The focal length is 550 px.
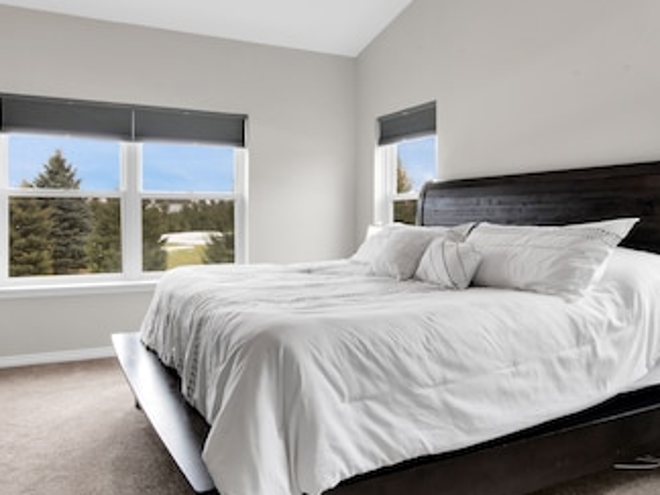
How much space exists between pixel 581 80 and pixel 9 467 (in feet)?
11.8

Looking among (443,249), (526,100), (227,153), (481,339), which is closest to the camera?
(481,339)

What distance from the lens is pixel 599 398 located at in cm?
224

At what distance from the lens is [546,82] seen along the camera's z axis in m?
3.37

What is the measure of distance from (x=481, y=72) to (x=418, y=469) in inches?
115

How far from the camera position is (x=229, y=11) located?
425cm

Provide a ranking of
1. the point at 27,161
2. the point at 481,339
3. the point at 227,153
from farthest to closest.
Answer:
the point at 227,153 → the point at 27,161 → the point at 481,339

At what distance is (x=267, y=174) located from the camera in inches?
194

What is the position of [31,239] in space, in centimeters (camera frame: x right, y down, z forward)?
(-237, -7, 422)

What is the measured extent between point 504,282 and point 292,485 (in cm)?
150

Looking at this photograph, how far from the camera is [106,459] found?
2624 mm

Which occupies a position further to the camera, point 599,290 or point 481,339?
point 599,290

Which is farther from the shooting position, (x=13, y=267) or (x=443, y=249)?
(x=13, y=267)

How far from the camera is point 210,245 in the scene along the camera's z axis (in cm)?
488

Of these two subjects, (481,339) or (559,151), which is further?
(559,151)

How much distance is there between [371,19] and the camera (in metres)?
4.67

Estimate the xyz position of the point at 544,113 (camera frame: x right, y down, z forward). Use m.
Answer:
(1.32, -0.84, 3.40)

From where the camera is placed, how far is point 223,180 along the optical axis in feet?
16.0

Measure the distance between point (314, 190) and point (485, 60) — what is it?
2.01 m

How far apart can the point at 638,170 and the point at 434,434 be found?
191 cm

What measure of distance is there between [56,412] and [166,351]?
1.02 meters

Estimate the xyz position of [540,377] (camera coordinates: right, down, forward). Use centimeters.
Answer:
(77, 47, 207)

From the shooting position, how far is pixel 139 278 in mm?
4560
